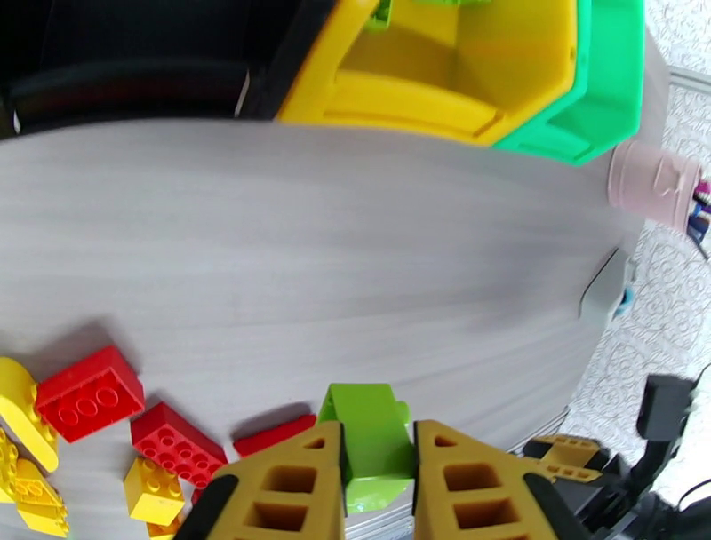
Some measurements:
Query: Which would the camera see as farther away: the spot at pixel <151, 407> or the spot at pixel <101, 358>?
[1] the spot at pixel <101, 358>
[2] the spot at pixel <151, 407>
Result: 2
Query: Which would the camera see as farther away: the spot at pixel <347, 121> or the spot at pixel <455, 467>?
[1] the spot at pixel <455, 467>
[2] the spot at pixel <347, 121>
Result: 2
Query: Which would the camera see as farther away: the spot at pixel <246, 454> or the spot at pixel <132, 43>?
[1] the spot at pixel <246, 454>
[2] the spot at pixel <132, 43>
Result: 1
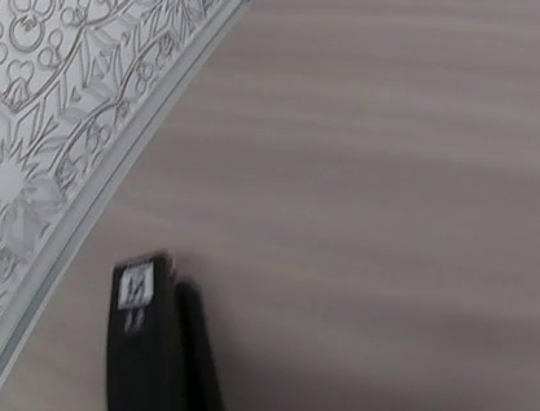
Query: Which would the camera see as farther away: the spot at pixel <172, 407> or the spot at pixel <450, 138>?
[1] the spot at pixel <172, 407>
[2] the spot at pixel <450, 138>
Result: 2
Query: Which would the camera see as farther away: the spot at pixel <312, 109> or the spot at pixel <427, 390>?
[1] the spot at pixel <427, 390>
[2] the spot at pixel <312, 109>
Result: 2
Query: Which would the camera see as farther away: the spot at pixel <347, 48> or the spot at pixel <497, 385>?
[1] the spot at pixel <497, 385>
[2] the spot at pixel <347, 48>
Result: 2
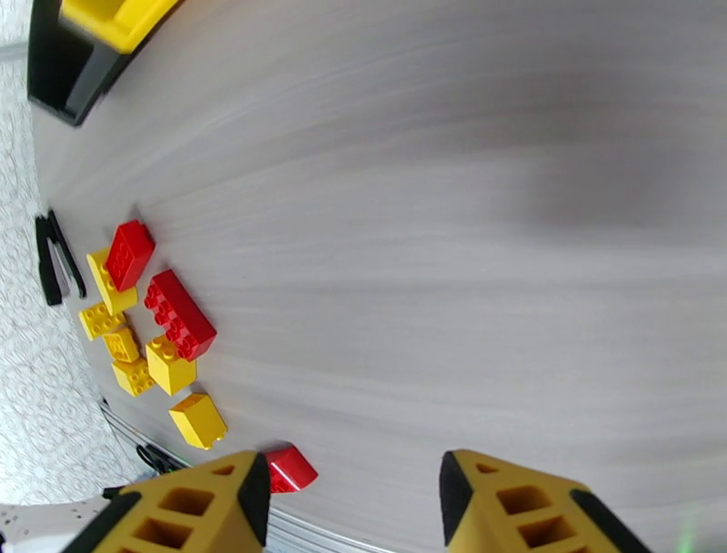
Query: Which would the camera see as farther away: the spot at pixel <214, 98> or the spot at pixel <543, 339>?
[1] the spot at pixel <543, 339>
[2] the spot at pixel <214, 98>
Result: 2
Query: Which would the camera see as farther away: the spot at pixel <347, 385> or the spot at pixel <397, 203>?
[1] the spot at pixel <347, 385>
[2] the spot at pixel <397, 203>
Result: 1
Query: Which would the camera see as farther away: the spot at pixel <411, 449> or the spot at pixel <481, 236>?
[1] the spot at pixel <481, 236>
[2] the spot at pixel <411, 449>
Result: 2
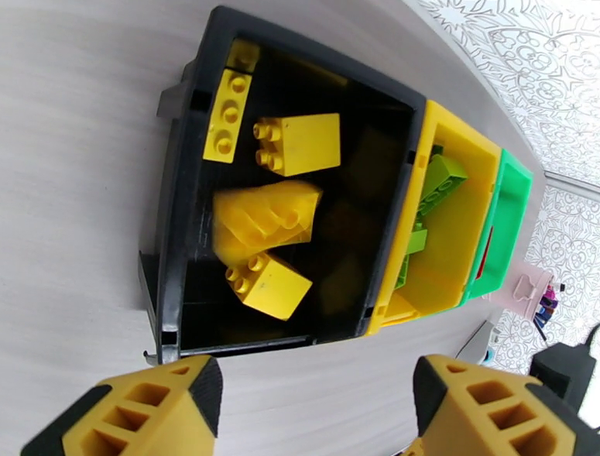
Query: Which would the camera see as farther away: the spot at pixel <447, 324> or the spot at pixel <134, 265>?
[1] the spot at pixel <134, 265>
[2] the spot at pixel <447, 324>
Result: 2
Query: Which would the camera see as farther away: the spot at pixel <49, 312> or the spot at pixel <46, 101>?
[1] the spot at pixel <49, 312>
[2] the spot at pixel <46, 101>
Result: 1
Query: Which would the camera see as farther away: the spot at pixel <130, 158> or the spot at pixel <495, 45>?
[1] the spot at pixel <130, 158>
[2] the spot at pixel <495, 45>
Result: 2
